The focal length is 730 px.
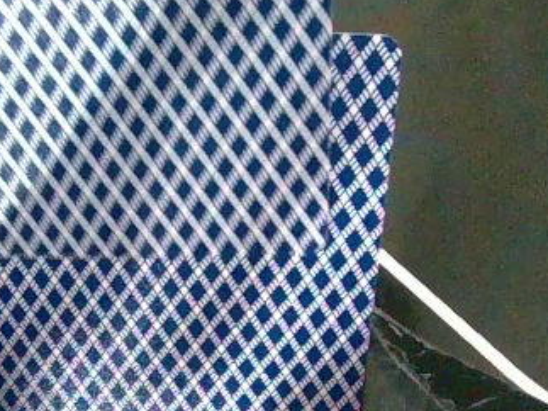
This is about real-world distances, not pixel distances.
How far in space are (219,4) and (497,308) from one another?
18.6 centimetres

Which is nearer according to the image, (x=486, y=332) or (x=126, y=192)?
(x=126, y=192)

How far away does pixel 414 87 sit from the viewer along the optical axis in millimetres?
229

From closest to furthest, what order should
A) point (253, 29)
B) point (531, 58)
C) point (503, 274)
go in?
point (253, 29), point (531, 58), point (503, 274)

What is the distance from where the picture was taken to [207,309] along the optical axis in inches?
4.21

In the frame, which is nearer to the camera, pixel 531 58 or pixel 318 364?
pixel 318 364

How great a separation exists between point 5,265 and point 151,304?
0.074 feet

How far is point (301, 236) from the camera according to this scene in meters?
0.104

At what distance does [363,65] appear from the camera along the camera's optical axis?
0.318 feet

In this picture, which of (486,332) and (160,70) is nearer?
(160,70)

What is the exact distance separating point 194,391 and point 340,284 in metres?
0.028

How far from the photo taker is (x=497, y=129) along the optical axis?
0.764 ft

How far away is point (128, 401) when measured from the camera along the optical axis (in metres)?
0.111

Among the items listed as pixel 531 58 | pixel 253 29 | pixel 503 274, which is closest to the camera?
pixel 253 29

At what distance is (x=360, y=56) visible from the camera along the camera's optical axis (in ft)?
0.317

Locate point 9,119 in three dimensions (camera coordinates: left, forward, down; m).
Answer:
(0.037, 0.097, -0.012)

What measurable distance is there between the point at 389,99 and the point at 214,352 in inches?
1.74

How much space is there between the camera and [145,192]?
0.101 metres

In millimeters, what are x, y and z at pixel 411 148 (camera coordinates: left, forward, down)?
(-41, 235, -18)

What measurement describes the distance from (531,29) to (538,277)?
77 millimetres

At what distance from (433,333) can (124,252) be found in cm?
17.1

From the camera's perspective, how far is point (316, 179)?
10.1 centimetres

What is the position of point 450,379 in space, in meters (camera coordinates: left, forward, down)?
(-0.022, 0.096, 0.022)
